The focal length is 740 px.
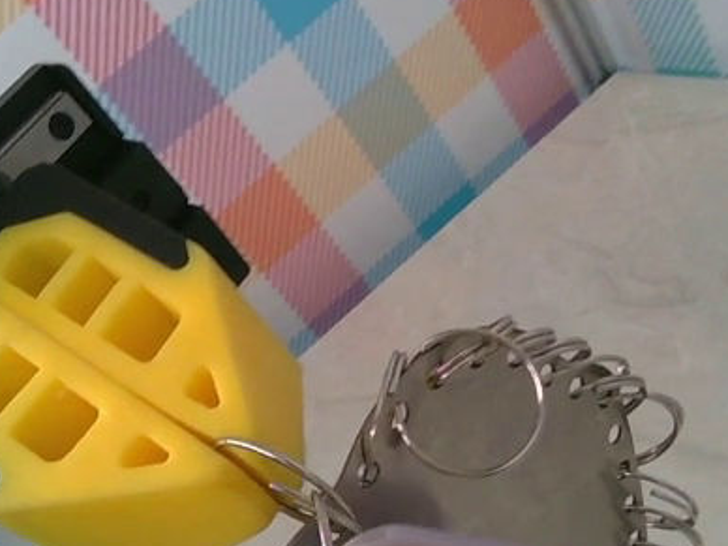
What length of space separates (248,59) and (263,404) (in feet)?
2.293

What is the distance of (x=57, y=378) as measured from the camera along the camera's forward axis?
10.5cm

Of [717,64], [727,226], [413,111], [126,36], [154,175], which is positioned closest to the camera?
[154,175]

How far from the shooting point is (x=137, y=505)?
97 millimetres

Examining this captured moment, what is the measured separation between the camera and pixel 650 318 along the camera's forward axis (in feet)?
1.860

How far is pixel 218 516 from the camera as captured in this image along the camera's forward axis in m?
0.100

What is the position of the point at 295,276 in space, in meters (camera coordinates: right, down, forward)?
(-0.079, 0.005, 0.847)

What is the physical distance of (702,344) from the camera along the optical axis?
0.523 m

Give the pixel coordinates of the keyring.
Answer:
[541,409]

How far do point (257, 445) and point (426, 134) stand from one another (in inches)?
31.20

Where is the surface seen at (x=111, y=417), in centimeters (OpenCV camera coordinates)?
(-3.6, 2.0, 10.1)

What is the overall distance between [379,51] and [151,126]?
259mm

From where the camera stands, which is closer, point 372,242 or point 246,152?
point 246,152

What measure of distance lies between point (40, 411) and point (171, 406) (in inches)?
0.82

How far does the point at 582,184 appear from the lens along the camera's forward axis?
74.3cm

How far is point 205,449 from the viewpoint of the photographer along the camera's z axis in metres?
0.098

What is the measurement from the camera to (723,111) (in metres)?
0.705

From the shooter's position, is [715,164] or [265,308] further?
[265,308]
